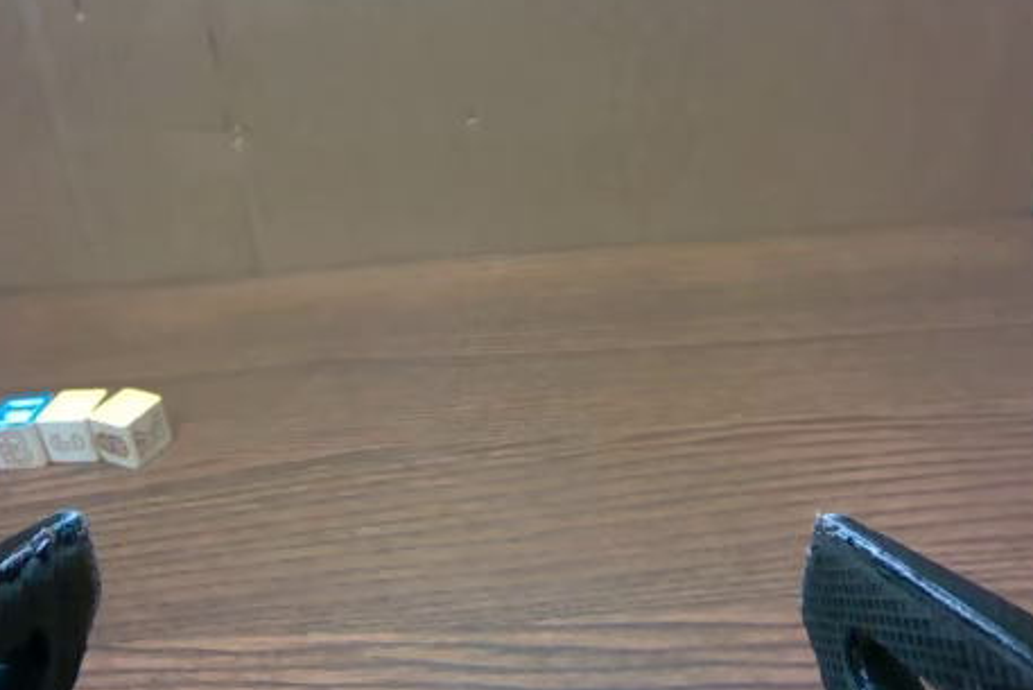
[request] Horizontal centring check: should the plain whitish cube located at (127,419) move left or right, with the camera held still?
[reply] right
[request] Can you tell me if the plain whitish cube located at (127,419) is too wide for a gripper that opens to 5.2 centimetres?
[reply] no
